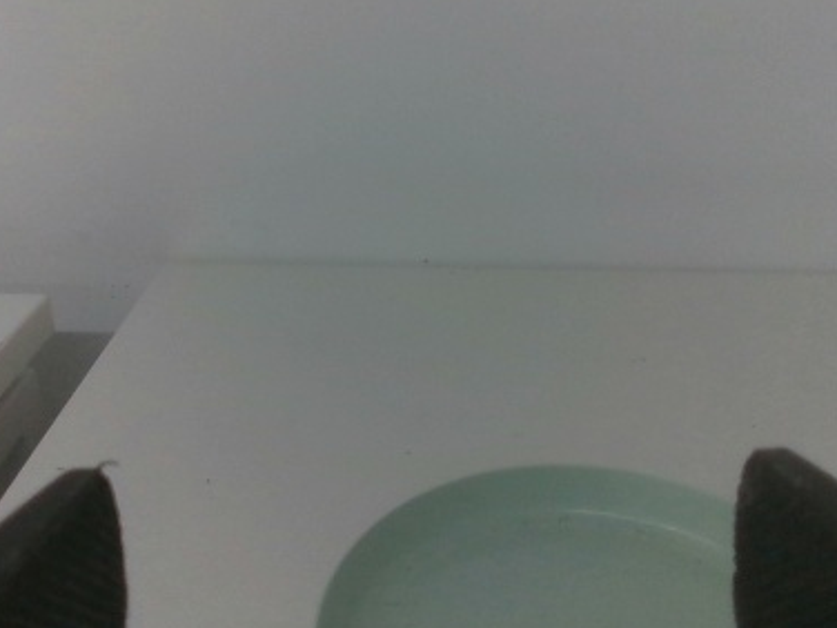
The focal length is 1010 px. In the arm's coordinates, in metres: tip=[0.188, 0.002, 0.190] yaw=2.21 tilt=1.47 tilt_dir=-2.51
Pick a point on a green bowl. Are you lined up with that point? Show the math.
Green bowl: pixel (542, 575)
Spot straight below the gripper: below the picture
Offset right in the picture ≈ 0.058 m
Offset up in the picture ≈ 0.199 m
Picture right, in the arm's axes = (cos(yaw), sin(yaw)) = (cos(2.21), sin(2.21)) = (-0.597, 0.803)
Picture up, in the arm's axes = (-sin(yaw), cos(yaw)) = (-0.803, -0.597)
Move = offset right × picture right + offset up × picture up = 0.058 × (-0.597, 0.803) + 0.199 × (-0.803, -0.597) = (-0.194, -0.072) m
Goal = tip + move = (0.188, 0.002) + (-0.194, -0.072) = (-0.006, -0.070) m
Length of the move = √((-0.194)² + (-0.072)²) = 0.207 m
Lined up (within 0.02 m)? 0.207 ≥ 0.02, so no
